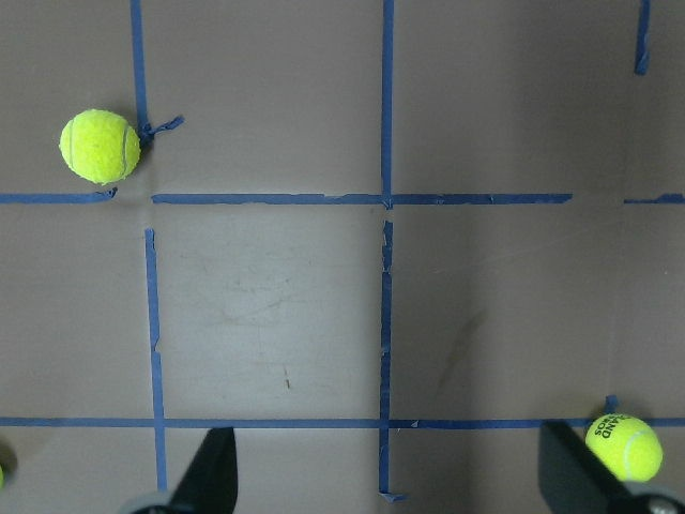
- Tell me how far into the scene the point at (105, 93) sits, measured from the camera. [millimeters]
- ~480 mm
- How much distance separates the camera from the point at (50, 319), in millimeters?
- ~515 mm
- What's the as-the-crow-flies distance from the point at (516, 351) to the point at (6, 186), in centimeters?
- ~54.6 cm
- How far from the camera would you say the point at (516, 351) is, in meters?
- ~0.520 m
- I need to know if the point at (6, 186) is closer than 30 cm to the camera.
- no
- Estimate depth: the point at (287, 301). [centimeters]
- ~51.2 cm
